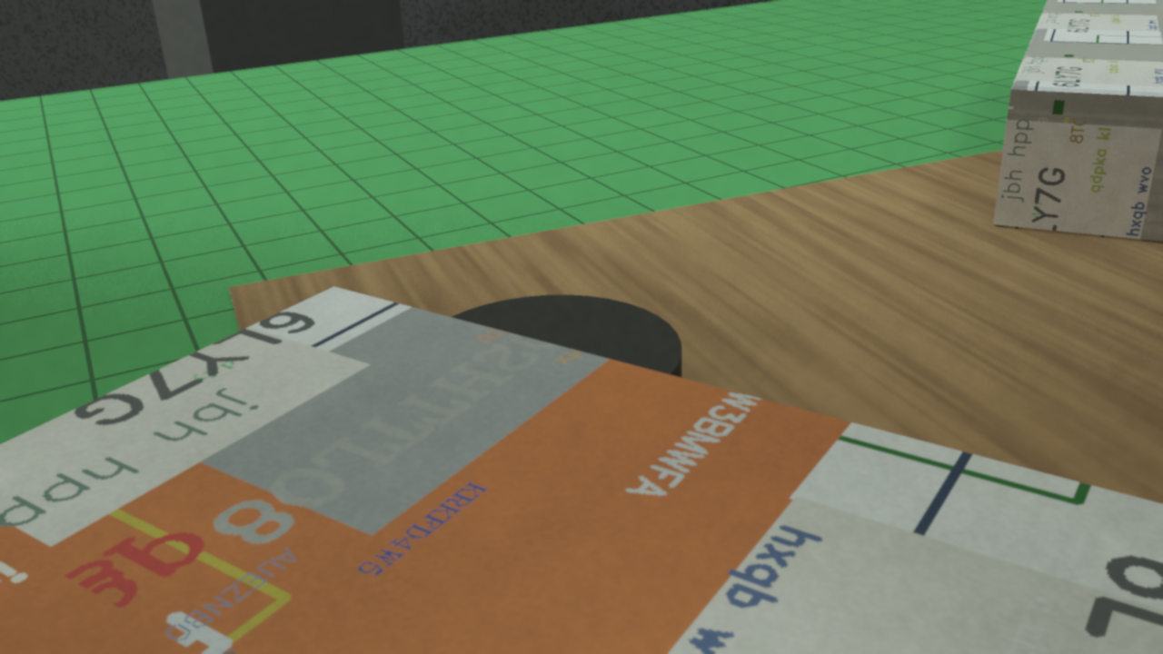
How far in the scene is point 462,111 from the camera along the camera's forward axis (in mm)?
422

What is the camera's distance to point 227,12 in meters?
1.31

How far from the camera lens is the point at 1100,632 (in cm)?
8.9

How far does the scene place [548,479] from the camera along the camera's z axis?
0.11 metres

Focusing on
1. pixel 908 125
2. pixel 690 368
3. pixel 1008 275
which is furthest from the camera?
pixel 908 125

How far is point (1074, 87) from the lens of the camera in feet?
0.83

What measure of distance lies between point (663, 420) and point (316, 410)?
0.04 metres

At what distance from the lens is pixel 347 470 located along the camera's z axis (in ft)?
0.39

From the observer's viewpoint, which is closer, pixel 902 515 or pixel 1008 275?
pixel 902 515

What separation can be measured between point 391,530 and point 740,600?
36 mm

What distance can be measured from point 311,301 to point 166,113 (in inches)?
12.73

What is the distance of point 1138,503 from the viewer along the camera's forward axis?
105 millimetres

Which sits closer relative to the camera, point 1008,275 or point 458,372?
point 458,372

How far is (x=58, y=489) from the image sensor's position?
0.12m

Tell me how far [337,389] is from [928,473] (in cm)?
7.3

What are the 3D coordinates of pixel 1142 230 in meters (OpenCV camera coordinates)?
(0.140, -0.024, 0.259)

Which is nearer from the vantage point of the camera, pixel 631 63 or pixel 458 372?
pixel 458 372

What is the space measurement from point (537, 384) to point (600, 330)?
66 mm

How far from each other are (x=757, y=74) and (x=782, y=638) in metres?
0.40

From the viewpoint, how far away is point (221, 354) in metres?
0.15

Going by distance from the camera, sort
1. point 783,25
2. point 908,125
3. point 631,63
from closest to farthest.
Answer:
point 908,125 < point 631,63 < point 783,25

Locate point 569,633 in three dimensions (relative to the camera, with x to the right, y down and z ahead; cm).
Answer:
(-0.1, 2.7, 9.2)

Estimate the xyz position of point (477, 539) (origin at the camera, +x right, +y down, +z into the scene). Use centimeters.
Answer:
(-1.0, 2.1, 10.5)
